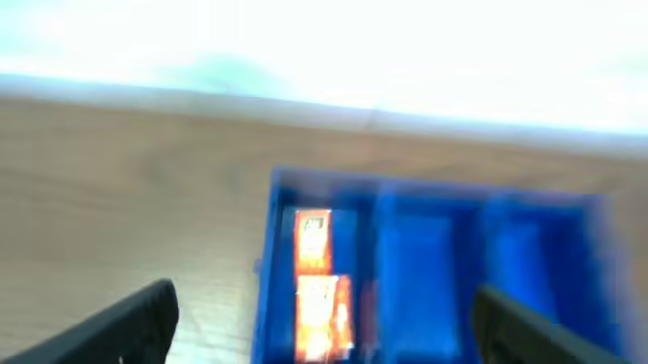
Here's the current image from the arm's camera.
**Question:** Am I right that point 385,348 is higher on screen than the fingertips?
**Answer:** No

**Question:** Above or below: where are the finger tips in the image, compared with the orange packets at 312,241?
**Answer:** Below

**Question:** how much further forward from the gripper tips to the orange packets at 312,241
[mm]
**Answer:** Roughly 192 mm

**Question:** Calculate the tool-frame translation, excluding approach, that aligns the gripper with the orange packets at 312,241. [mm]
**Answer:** Left: 17 mm and down: 121 mm

